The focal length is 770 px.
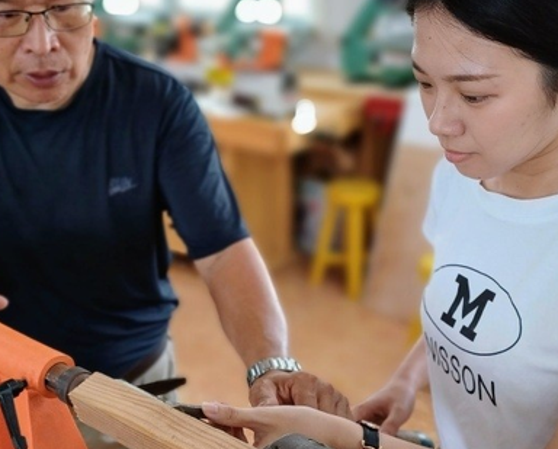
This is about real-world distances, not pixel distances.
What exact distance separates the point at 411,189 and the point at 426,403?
7.29 ft

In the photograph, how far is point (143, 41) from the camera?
482 cm

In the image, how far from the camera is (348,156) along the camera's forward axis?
160 inches

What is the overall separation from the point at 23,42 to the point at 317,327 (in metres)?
2.52

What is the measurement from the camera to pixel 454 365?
3.62 feet

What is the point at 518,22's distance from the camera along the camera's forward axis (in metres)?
0.86

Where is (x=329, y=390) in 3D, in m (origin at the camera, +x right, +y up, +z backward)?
(0.07, -0.24, -1.12)

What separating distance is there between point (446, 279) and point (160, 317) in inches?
24.0

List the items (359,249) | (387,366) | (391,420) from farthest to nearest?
(359,249), (387,366), (391,420)

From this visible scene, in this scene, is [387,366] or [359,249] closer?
[387,366]

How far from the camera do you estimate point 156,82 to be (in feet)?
4.56

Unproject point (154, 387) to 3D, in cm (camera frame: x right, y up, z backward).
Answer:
(-17, -22, -107)

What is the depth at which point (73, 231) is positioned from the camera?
1.37m

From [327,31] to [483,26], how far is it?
12.0 ft

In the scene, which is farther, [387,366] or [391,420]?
[387,366]

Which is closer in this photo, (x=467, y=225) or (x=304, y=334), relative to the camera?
(x=467, y=225)

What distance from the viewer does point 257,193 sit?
420cm

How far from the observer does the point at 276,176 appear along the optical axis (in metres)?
4.17

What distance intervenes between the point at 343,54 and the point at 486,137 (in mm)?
3200

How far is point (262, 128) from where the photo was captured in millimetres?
3595

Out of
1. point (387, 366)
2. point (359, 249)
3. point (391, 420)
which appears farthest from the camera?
point (359, 249)

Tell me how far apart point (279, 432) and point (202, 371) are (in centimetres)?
228

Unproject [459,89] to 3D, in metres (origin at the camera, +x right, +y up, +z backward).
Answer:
(0.22, 0.16, -0.92)
